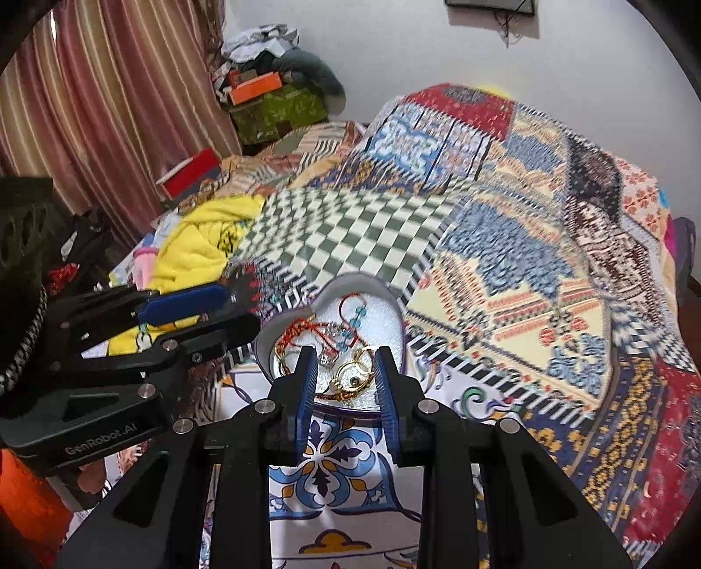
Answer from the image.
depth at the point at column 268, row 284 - 24.5cm
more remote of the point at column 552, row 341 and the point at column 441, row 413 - the point at column 552, row 341
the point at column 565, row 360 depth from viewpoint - 13.4cm
